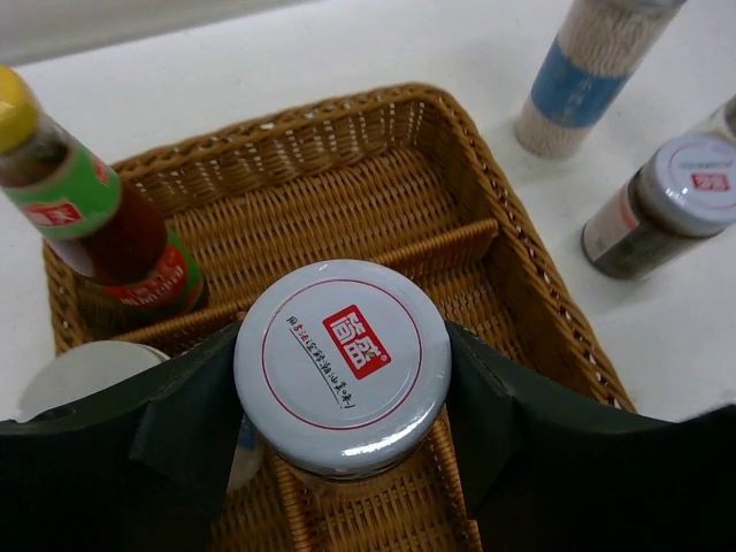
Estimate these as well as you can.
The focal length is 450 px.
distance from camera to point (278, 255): 33cm.
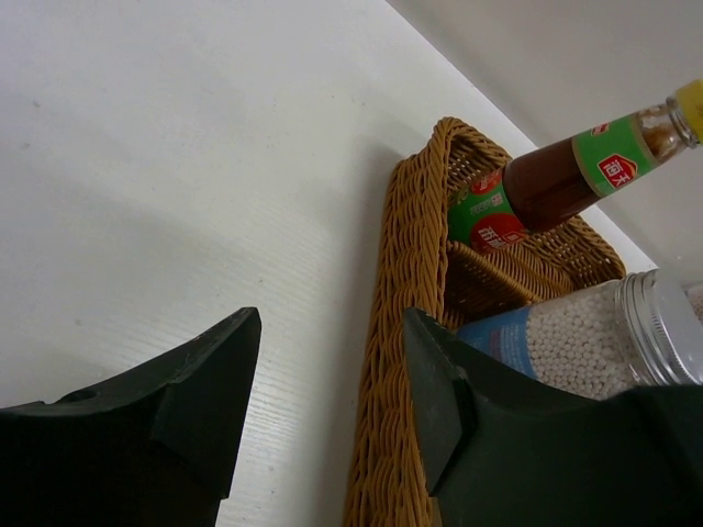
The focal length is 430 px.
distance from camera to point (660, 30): 45cm.
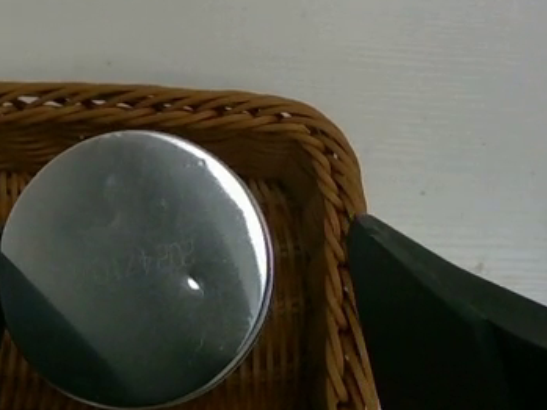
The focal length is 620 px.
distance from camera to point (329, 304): 22cm.
